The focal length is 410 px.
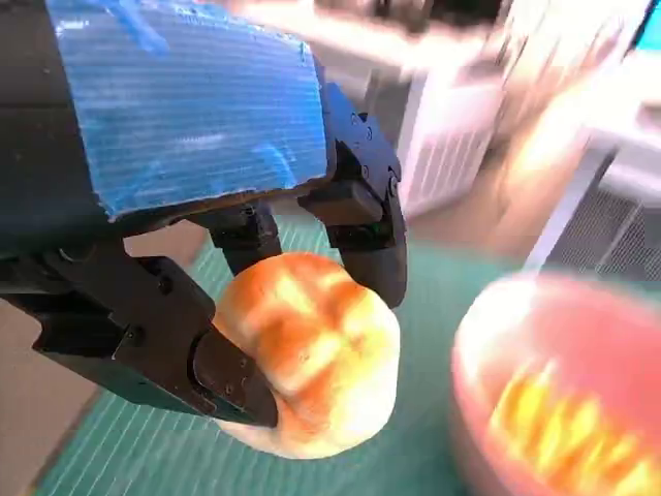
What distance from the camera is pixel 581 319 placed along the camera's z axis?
298 mm

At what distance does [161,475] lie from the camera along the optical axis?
0.796 ft

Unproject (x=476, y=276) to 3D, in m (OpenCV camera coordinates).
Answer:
(0.161, 0.028, 0.441)

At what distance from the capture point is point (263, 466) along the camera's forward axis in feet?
0.836

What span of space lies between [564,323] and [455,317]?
10.3 cm

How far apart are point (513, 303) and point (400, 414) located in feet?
0.380

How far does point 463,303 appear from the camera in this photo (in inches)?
15.87

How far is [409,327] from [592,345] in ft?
0.464

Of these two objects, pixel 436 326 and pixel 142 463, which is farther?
pixel 436 326

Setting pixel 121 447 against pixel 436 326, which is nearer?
pixel 121 447

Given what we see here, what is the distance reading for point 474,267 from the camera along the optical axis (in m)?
0.454

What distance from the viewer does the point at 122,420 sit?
0.872 feet

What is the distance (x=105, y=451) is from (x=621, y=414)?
0.345 m

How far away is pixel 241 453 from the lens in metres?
0.259

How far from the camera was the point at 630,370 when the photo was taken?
28.5 centimetres

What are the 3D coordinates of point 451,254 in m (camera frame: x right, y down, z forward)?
(0.141, 0.005, 0.467)

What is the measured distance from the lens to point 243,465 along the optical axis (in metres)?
0.254

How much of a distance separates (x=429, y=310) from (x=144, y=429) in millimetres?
258

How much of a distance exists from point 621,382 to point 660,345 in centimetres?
3.6

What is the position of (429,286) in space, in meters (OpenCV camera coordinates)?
(0.103, 0.037, 0.416)
